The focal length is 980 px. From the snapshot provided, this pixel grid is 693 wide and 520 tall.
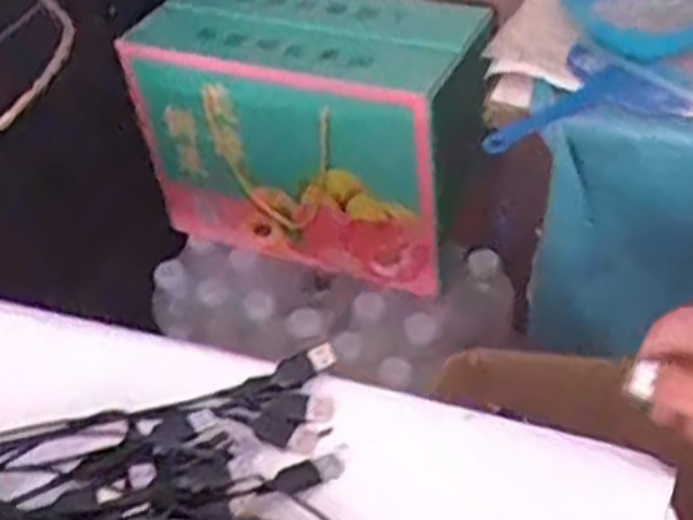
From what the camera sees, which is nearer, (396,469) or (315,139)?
(396,469)

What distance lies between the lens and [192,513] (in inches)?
17.86

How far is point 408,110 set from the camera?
81.9 centimetres

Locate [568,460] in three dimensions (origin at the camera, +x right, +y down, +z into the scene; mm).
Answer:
(111, 100, 485)

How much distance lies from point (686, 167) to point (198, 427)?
1.130 ft

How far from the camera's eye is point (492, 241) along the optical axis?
972 millimetres

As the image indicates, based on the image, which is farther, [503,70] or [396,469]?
[503,70]

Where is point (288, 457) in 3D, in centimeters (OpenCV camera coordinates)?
(-2.9, 10.0, 49.6)

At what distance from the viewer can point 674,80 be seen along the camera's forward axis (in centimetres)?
64.1

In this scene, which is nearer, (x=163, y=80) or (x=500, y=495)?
(x=500, y=495)

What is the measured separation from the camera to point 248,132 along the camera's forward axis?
91.4 cm

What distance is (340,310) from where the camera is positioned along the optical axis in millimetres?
1011

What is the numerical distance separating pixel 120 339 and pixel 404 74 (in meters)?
0.366

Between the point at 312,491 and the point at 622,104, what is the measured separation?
340 millimetres

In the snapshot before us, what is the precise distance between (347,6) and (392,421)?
18.99 inches

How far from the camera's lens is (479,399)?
2.754 feet

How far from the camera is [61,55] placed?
2.357 feet

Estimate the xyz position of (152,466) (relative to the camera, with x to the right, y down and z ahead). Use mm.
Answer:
(-95, 101, 481)

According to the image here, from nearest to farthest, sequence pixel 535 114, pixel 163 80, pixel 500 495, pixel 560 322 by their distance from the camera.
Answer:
pixel 500 495 < pixel 535 114 < pixel 560 322 < pixel 163 80

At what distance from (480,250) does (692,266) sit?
319 mm

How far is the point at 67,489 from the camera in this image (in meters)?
0.478

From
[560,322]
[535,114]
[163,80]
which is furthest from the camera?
[163,80]

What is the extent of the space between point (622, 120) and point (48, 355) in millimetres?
393
